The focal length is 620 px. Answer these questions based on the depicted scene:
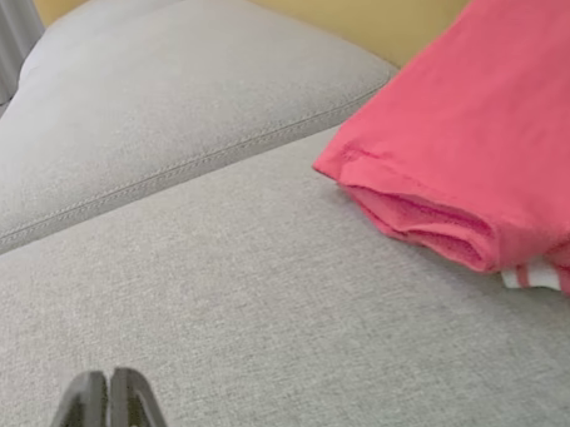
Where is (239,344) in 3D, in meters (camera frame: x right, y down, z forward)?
(-0.017, 0.052, 0.250)

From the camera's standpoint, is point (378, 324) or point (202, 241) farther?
point (202, 241)

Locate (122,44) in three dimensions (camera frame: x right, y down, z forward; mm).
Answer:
(-295, -310, 1169)

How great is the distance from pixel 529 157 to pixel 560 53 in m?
0.061

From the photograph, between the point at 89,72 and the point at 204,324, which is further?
the point at 89,72

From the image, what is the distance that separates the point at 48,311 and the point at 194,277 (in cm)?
8.3

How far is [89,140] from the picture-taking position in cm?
69.0

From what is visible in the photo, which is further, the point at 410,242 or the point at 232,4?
the point at 232,4

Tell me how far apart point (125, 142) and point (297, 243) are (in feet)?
1.305

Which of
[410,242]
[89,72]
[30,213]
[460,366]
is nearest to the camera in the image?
[460,366]

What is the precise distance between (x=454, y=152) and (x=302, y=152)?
161mm

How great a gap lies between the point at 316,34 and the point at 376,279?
0.636 meters

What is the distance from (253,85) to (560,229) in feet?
1.643

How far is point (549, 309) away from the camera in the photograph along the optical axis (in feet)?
0.779

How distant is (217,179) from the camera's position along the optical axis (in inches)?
17.45

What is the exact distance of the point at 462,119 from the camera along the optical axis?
0.990ft

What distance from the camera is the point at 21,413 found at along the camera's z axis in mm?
236

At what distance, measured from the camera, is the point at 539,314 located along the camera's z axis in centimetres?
23.6

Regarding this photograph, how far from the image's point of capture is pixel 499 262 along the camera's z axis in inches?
8.99

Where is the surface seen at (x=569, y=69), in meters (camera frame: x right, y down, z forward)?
(0.107, -0.053, 0.295)

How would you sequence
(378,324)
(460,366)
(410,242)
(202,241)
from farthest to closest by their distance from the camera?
(202,241), (410,242), (378,324), (460,366)

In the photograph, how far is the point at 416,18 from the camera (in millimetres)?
703

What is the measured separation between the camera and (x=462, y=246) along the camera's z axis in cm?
25.0
